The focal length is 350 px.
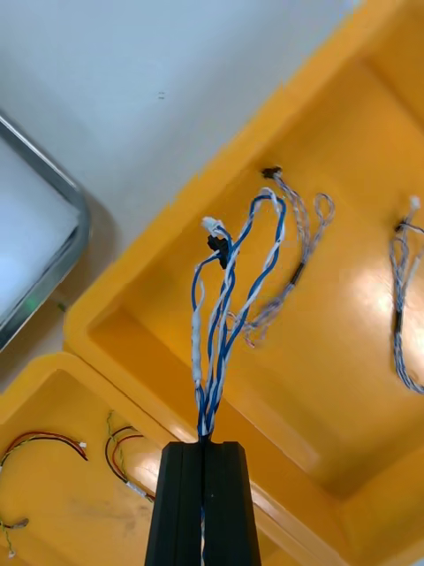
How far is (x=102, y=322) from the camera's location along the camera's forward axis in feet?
0.863

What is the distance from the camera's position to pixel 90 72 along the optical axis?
0.839 feet

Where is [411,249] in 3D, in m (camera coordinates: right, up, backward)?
(0.165, 0.026, -0.277)

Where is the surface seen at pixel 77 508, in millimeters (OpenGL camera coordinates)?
(-133, -237, -360)

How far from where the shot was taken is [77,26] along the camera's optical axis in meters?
0.248

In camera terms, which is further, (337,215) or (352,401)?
(352,401)

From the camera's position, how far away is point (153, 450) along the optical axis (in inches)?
13.30

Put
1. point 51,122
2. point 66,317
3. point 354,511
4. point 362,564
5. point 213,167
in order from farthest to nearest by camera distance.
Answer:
point 354,511 → point 362,564 → point 51,122 → point 66,317 → point 213,167

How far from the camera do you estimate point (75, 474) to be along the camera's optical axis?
1.143 feet

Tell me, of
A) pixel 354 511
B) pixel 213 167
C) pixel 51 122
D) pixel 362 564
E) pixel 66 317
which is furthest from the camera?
pixel 354 511

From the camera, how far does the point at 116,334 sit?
10.56 inches

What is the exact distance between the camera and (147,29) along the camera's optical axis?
0.246 metres

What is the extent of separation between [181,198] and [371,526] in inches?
13.20

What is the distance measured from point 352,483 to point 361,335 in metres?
0.161

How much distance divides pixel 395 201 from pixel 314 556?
11.68 inches

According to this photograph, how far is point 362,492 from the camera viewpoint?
1.122 feet

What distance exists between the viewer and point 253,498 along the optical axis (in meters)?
0.273

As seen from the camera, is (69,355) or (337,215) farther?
(337,215)

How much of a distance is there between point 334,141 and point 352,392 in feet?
0.708

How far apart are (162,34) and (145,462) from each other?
1.211ft

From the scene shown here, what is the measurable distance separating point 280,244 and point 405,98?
0.137m

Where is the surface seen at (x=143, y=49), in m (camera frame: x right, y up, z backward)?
(-0.044, 0.169, -0.250)

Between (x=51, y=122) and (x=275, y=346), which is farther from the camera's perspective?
(x=275, y=346)
